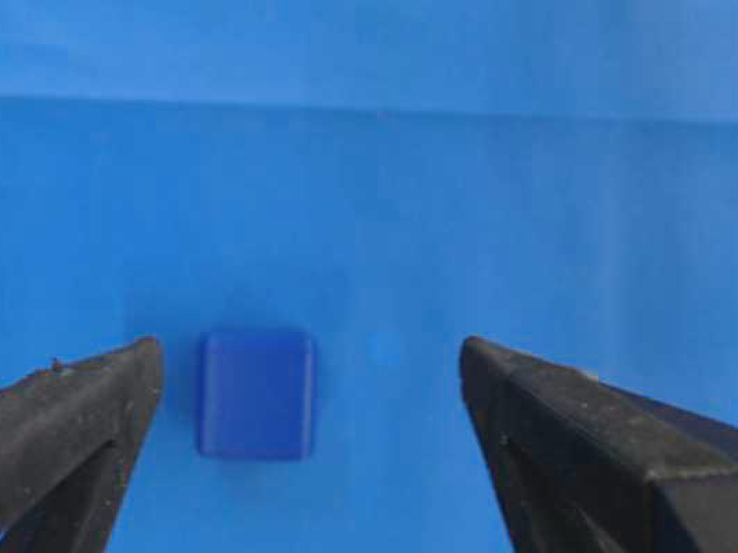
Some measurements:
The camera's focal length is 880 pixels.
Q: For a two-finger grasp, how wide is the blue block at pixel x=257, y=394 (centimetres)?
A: roughly 3.8 cm
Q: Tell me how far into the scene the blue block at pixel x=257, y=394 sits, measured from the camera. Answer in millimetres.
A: The camera is 289 mm from the blue block at pixel x=257, y=394.
